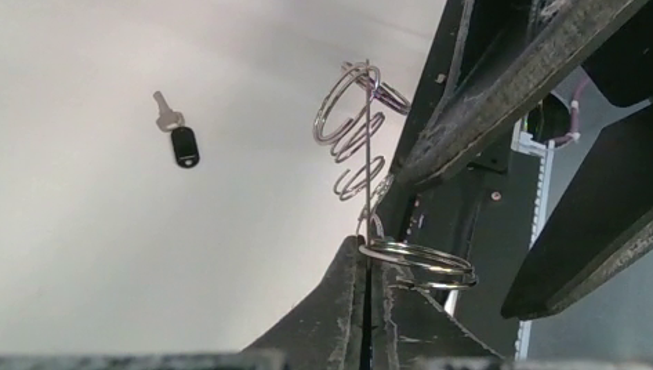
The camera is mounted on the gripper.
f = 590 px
- What is the depth value of the spot at pixel (325, 97)?
- 642 mm
- What distance separates the spot at pixel (130, 147) from the camera?
- 579 mm
- In this image, which is closer: the spot at pixel (534, 31) or the spot at pixel (390, 137)?
- the spot at pixel (534, 31)
- Which is closer to the camera if you compare the spot at pixel (98, 151) and the spot at pixel (534, 26)?
- the spot at pixel (534, 26)
